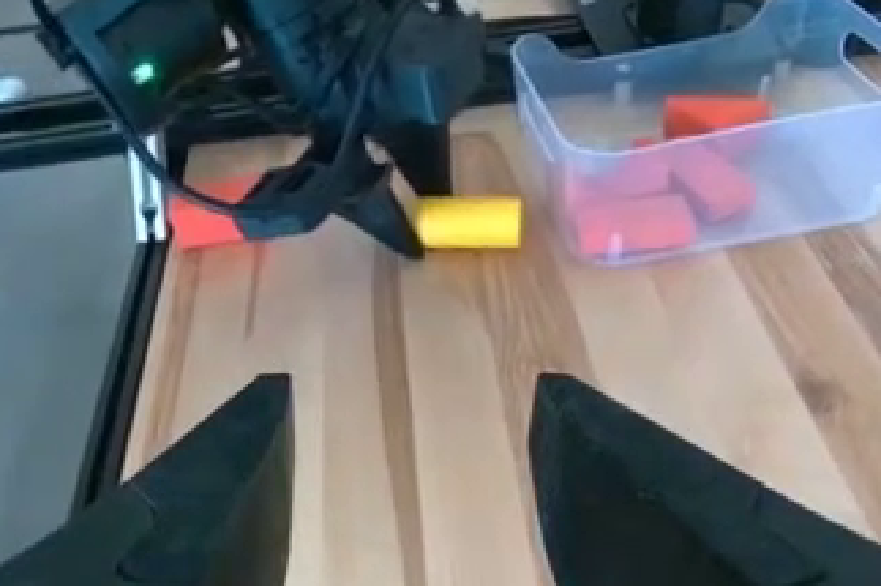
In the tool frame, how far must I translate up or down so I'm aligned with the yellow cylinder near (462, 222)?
98 millimeters down.

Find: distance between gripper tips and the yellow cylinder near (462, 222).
Approx. 398 millimeters.

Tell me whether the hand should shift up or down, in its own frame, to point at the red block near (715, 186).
Down.

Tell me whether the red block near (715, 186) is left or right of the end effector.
Right.

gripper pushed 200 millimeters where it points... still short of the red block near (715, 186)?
Yes.

